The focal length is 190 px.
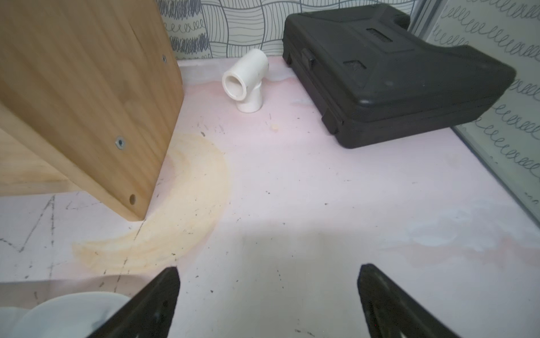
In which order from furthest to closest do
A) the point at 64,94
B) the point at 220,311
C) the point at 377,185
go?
the point at 377,185 > the point at 220,311 > the point at 64,94

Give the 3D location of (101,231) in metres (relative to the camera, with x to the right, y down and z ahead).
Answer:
(-0.149, 0.052, 0.167)

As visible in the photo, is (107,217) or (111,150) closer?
(111,150)

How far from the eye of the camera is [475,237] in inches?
6.56

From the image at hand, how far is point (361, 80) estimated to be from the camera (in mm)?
189

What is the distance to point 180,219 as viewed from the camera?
0.174 m

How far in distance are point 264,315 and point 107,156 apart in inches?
5.94

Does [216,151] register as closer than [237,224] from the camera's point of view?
No

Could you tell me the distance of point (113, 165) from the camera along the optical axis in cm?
13.7

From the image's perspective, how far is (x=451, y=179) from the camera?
0.201 m

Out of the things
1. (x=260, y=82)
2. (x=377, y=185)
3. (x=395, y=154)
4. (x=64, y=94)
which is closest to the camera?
(x=64, y=94)

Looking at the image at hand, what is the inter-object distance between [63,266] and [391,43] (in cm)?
39.0

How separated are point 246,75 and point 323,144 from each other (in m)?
0.117

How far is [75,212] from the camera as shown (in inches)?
6.97

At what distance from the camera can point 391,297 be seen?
2.77 inches

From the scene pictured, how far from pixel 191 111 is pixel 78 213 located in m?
0.160

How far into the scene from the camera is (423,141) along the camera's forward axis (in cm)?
23.1

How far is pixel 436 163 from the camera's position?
0.213 meters

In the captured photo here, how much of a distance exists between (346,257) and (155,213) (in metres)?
0.172

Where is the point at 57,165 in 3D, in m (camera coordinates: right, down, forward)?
(-0.122, -0.002, 0.107)

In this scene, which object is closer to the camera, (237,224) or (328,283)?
(328,283)

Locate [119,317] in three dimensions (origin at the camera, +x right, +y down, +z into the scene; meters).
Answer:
(-0.053, 0.049, 0.067)

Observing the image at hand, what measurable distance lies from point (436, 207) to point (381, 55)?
0.159m
